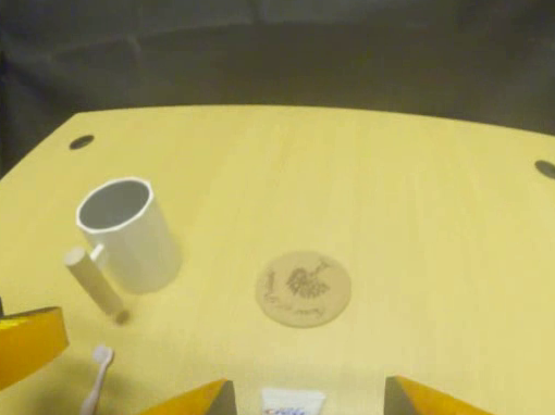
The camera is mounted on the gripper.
**Question:** If the cup were knocked straight sideways toward the closer of the photo's left and right edges, which edge would it head for, right or left?
**Answer:** left

**Question:** Moving from the cup to the toothpaste, does the horizontal pixel coordinate increase?
**Answer:** yes

